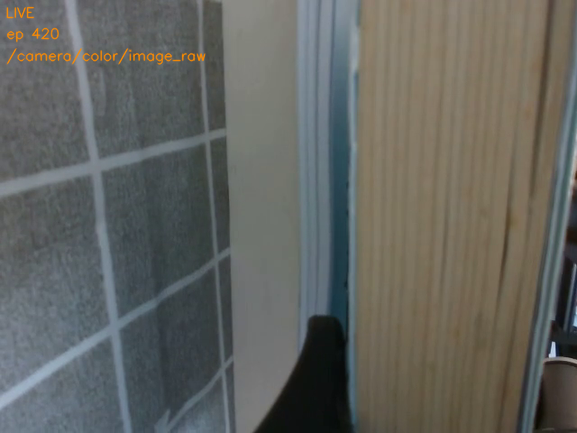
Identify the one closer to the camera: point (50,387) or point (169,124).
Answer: point (50,387)
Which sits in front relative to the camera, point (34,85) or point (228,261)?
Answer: point (34,85)
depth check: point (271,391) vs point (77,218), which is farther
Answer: point (271,391)
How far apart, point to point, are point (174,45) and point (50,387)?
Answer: 9.1 cm
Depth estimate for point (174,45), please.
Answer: 14.9 cm
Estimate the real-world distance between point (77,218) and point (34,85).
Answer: 2.9 cm
